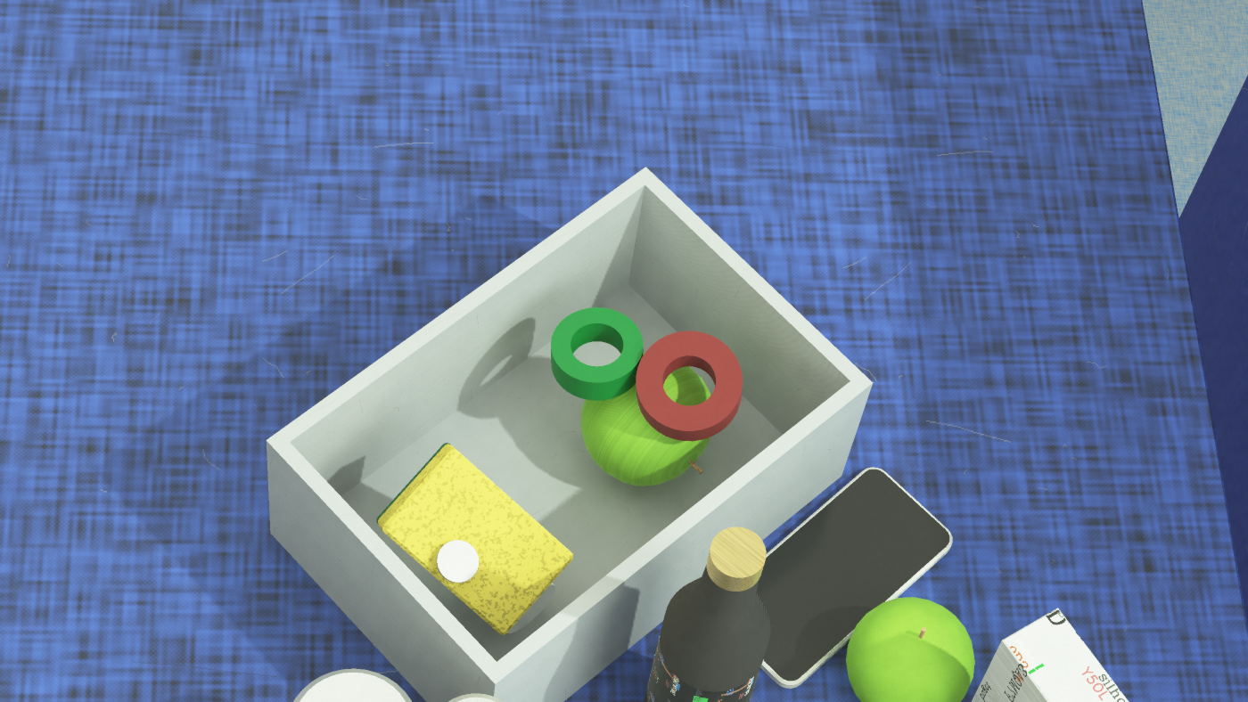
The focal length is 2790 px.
From the camera, how far is the phone at (843,571) (feet)? No need to be exact. Answer: 6
How far away from the viewer does the sponge at (484,525) sit (feet)? No need to be exact. Answer: 5
How far back from the lens is the coin at (457,561) (feet)? No need to be exact. Answer: 5
Camera distance of point (754,356) (feet)? No need to be exact. Answer: 6
distance from camera to point (679,654) (feet)? No need to be exact. Answer: 5
